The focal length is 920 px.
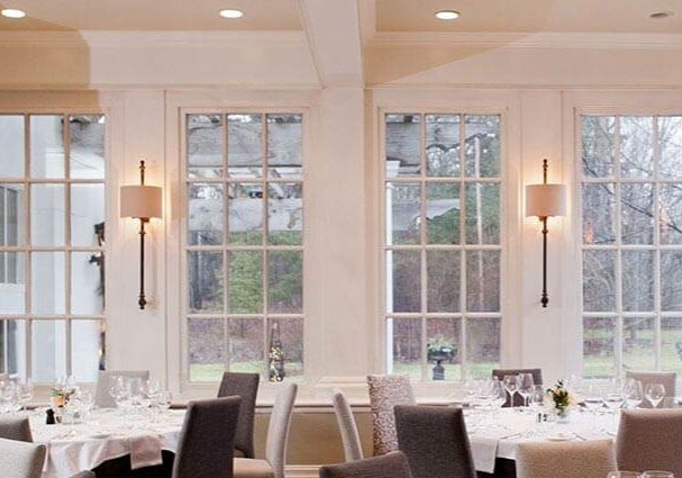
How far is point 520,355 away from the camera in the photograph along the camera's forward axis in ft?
21.6

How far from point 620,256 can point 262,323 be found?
2.70 meters

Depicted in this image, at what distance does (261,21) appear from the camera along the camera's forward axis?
255 inches

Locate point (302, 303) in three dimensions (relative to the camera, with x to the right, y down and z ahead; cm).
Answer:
(-28, 48, 686)

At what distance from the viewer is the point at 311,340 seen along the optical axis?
22.2ft

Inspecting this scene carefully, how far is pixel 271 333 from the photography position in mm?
6864

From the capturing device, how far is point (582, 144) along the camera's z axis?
670 centimetres

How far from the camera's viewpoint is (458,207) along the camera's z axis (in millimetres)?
6788

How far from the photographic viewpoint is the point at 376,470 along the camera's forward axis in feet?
8.65

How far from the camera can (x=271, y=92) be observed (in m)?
6.90

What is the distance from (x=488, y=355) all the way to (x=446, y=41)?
2316 millimetres

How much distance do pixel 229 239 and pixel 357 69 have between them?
5.28 ft

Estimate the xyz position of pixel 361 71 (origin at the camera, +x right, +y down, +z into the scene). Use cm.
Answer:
(15, -114, 638)

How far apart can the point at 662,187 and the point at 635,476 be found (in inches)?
187

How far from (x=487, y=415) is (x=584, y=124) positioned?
8.89 feet

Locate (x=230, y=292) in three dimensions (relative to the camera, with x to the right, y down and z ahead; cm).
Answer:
(-81, 40, 689)

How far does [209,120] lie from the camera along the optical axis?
22.9 ft

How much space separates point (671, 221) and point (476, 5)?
86.7 inches
